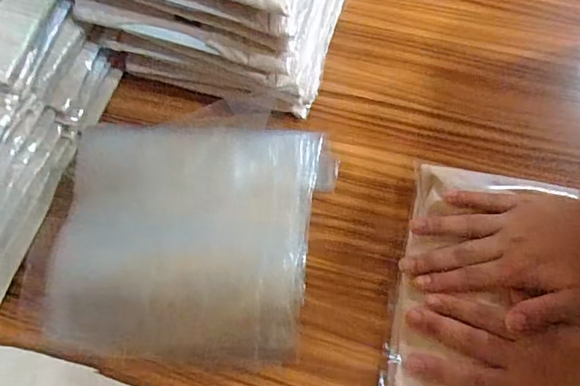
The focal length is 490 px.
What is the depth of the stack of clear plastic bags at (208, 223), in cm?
48.4
